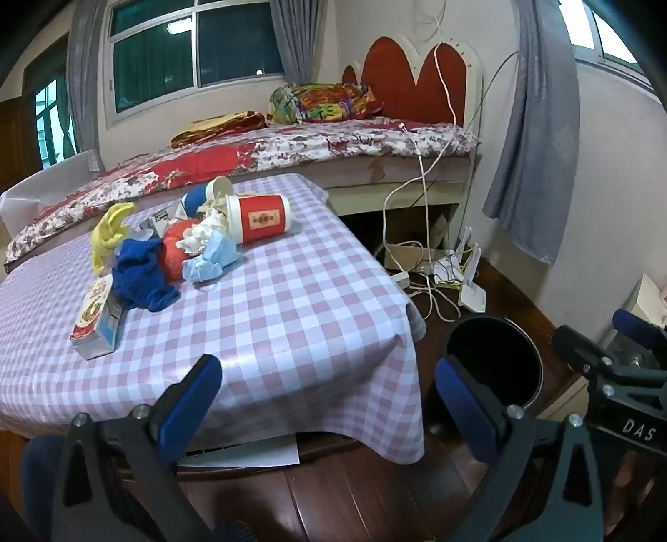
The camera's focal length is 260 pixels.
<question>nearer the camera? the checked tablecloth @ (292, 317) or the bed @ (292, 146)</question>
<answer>The checked tablecloth.</answer>
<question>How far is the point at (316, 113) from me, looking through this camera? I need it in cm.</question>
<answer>121.8 centimeters.</answer>
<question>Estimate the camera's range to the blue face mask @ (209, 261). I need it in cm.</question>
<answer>26.5 centimeters.</answer>
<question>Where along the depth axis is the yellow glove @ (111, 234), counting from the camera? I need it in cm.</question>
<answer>25.9 centimeters.</answer>
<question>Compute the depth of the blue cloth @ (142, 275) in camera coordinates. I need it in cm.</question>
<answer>22.3 centimeters.</answer>
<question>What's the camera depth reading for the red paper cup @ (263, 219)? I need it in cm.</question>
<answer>30.5 centimeters.</answer>
